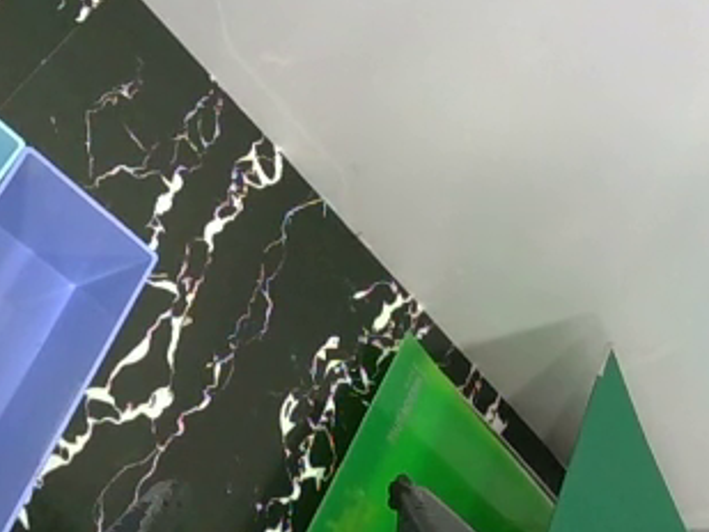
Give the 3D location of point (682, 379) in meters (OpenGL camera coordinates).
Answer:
(0.209, -0.073, -0.583)

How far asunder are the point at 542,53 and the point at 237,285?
20.6 cm

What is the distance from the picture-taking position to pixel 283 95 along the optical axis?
0.538 meters

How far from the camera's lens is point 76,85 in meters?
0.481

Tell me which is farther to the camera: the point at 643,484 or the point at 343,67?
the point at 643,484

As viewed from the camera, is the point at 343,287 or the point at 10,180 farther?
the point at 343,287

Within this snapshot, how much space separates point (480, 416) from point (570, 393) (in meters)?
0.066

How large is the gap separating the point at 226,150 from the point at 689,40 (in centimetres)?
25.7

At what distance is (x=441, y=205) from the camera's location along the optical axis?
1.817ft

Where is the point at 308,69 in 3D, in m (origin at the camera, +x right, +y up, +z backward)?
(-0.026, 0.108, -0.519)

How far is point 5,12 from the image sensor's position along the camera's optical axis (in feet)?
1.516

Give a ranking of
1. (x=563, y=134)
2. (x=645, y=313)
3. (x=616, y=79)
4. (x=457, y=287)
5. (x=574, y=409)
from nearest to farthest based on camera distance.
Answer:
(x=616, y=79) → (x=563, y=134) → (x=645, y=313) → (x=457, y=287) → (x=574, y=409)

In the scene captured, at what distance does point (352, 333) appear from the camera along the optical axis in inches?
22.79

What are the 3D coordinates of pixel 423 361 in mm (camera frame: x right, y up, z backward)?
(45, -63, -593)

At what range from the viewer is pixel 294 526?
0.508 metres

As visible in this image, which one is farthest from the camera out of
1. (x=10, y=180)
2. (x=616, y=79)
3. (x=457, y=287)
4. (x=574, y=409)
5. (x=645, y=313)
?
(x=574, y=409)

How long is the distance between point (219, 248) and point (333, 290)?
0.089 meters

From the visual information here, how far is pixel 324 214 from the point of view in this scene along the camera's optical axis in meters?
0.586

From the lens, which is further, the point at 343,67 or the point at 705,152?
the point at 343,67

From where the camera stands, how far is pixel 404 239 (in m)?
0.590

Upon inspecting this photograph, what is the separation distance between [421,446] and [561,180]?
19.0cm

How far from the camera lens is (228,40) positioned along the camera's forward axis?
1.718ft

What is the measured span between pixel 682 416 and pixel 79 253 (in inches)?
16.25
